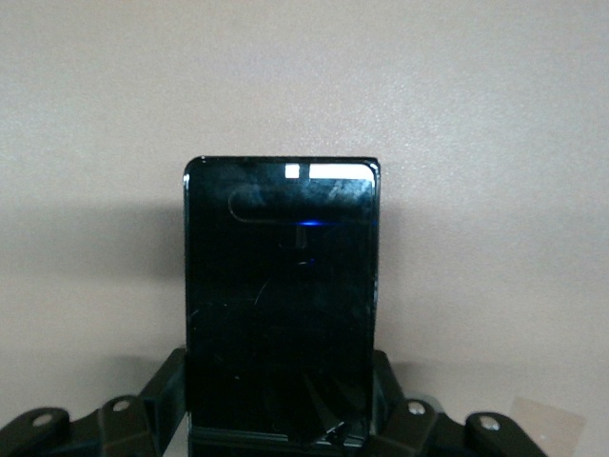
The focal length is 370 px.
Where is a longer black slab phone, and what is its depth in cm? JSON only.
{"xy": [282, 228], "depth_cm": 13.1}
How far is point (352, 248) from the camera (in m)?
0.13
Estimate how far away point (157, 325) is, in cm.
15.2
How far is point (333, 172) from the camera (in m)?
0.13
